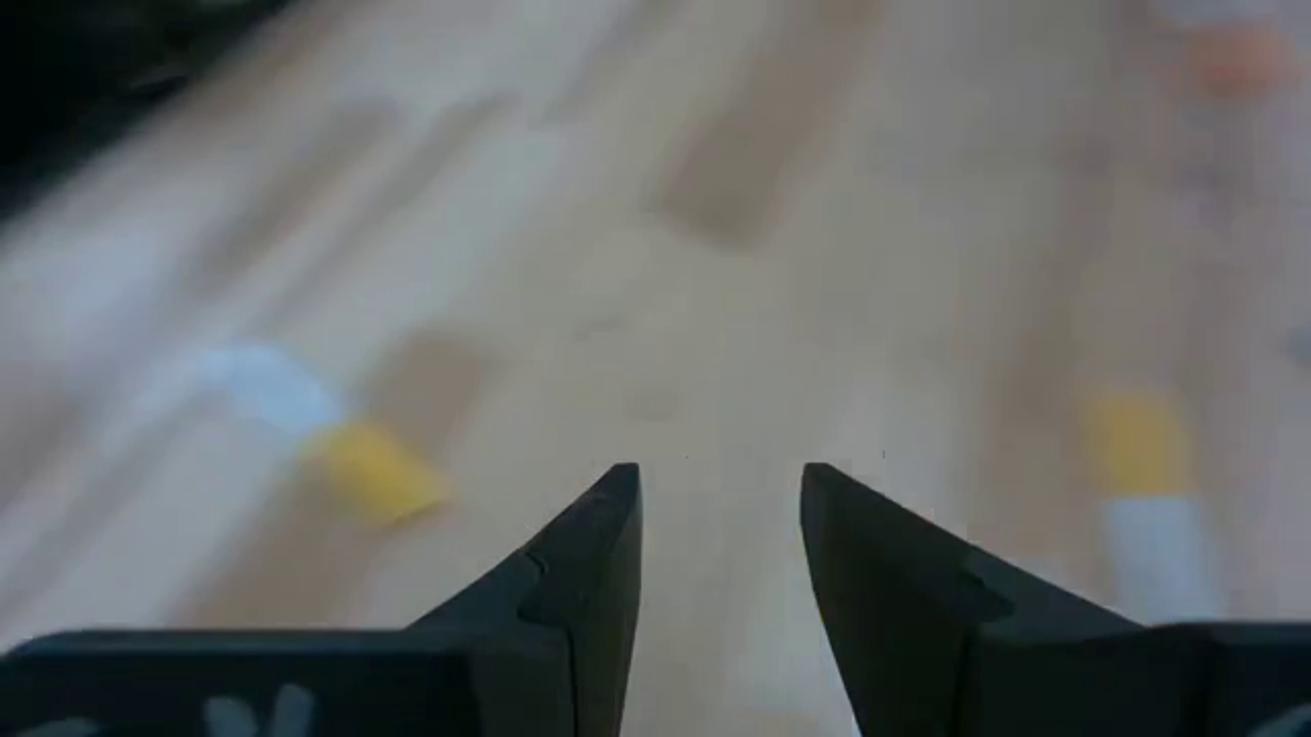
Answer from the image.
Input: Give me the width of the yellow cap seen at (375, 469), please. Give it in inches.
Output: roughly 0.8 inches
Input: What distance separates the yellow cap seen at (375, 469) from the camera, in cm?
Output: roughly 19.6 centimetres
